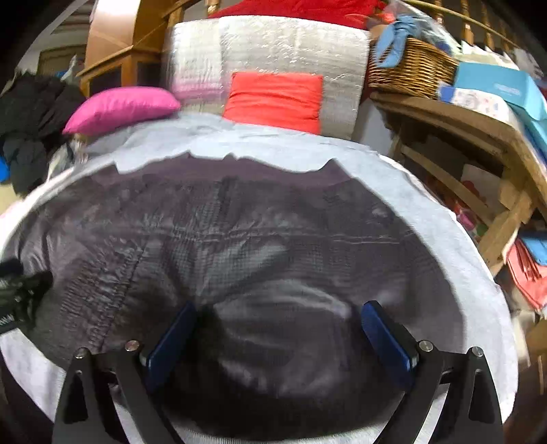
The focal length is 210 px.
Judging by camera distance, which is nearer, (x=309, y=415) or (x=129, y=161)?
(x=309, y=415)

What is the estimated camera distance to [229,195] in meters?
0.17

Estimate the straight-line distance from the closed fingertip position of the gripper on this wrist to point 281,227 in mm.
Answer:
46

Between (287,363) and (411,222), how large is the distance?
0.28 metres

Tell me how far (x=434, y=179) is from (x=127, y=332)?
3.208 feet

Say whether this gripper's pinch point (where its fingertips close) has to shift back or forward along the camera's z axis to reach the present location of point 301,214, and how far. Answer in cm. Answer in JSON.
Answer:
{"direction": "forward", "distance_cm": 3.0}

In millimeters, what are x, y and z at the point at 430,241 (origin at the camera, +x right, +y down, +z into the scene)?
(218, 4, 241)

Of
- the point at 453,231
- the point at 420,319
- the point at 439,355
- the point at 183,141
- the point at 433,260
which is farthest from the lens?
the point at 183,141

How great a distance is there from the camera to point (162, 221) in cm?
13.5

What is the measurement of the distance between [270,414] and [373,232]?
5.81 inches

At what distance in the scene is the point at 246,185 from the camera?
7.25 inches

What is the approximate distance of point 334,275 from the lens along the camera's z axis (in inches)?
4.81

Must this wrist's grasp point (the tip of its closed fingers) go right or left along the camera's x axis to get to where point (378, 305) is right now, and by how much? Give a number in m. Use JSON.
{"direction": "right", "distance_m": 0.050}

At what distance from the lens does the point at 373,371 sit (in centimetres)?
8.1

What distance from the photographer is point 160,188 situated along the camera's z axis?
0.17m

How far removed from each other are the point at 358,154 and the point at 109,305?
60.8 centimetres

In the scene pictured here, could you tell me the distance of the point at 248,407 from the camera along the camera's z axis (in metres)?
0.07

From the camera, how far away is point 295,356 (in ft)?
0.28

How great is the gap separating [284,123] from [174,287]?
73.7 centimetres

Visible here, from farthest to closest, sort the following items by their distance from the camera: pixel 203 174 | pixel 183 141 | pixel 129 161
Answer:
pixel 183 141 → pixel 129 161 → pixel 203 174

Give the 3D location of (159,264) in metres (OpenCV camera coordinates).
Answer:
(-0.070, 0.015, 0.111)

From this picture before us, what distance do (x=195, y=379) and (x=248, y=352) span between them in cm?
2.9

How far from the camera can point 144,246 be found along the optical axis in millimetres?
117

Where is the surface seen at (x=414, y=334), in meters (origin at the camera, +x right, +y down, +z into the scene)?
(0.080, 0.056, 0.094)

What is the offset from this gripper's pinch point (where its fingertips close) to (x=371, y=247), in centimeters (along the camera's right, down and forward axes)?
(6.9, -3.0, 1.6)

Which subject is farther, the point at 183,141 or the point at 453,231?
the point at 183,141
